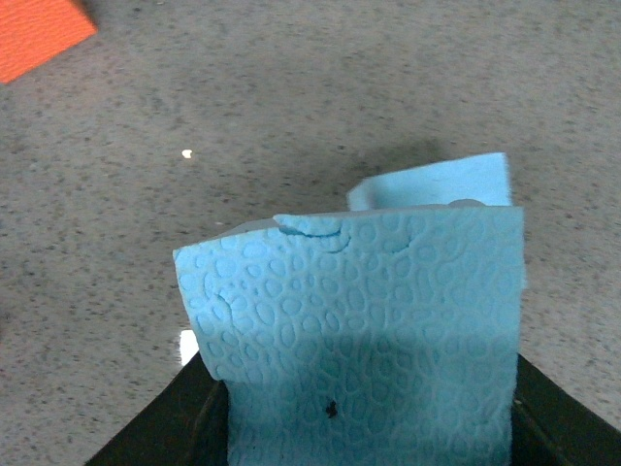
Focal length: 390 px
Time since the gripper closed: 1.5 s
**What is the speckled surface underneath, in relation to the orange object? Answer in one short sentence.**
The orange object is on top of the speckled grey surface.

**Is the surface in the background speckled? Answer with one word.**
Yes

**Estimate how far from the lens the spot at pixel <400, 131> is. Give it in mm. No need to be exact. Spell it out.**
Two hundred twenty-two millimetres.

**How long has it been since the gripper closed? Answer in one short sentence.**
It has been 1.5 s since the gripper closed.

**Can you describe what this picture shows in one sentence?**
A dark gripper holds a light blue, dimpled block above a speckled grey surface, with another light blue piece behind it and part of an orange object in the top left corner.

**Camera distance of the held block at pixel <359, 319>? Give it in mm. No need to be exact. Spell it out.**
Sixty-seven millimetres.

